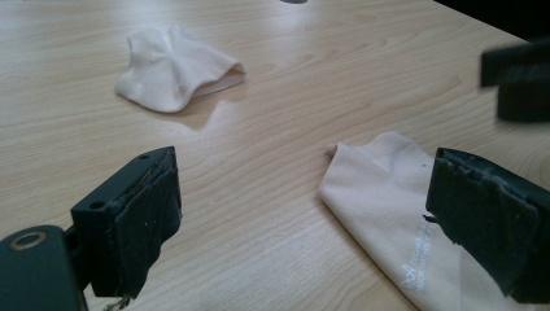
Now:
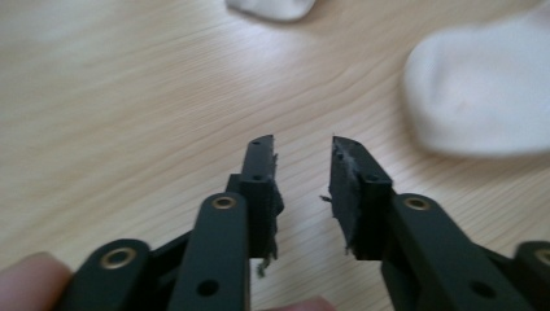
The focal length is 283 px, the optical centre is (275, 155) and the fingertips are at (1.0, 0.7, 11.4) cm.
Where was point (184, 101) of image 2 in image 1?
[47, 179]
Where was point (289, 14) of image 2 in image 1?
[168, 108]
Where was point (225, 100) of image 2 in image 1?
[89, 180]
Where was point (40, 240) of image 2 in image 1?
out of view
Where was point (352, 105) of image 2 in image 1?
[204, 190]
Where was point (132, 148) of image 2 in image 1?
out of view
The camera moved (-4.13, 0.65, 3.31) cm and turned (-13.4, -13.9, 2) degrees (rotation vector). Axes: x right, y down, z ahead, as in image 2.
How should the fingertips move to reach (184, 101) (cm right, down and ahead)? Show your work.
Same point in image 1: (47, 179)
Lens distortion: small
Without the rotation = (47, 179) rotated by (13.4, 13.9, -2) degrees = (142, 119)
Disparity in x = 142 − 184 = -42 px
Pixels from centre = 142 − 275 = -133 px
Depth = (focal length × move right − pixels from centre × move ahead) ÷ disparity = (283 × (-4.13) − (-133) × 3.31) ÷ (-42) = (-1168.79 − (-440.23)) ÷ (-42) = -728.56 ÷ (-42) = 17.3 cm
Right of the camera = (x − centre x) × depth ÷ focal length = (184 − 275) × 17.3 ÷ 283 = -5.6 cm
Down from the camera = (y − centre y) × depth ÷ focal length = (101 − 155) × 17.3 ÷ 283 = -3.3 cm
Offset = (right, down, depth) − fingertips = (-5.6, -3.3, 17.3) − (1.0, 0.7, 11.4) = (-6.6, -4.0, 5.9) cm
Between the fingers? no
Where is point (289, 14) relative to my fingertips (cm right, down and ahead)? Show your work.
Same point in image 1: (168, 108)
Lens distortion: small
Without the rotation = (168, 108) rotated by (13.4, 13.9, -2) degrees = (234, 44)
Disparity in x = 234 − 289 = -55 px
Pixels from centre = 234 − 275 = -41 px
Depth = (focal length × move right − pixels from centre × move ahead) ÷ disparity = (283 × (-4.13) − (-41) × 3.31) ÷ (-55) = (-1168.79 − (-135.71)) ÷ (-55) = -1033.08 ÷ (-55) = 18.8 cm
Right of the camera = (x − centre x) × depth ÷ focal length = (289 − 275) × 18.8 ÷ 283 = 0.9 cm
Down from the camera = (y − centre y) × depth ÷ focal length = (14 − 155) × 18.8 ÷ 283 = -9.4 cm
Offset = (right, down, depth) − fingertips = (0.9, -9.4, 18.8) − (1.0, 0.7, 11.4) = (-0.1, -10.1, 7.4) cm
Between the fingers? no
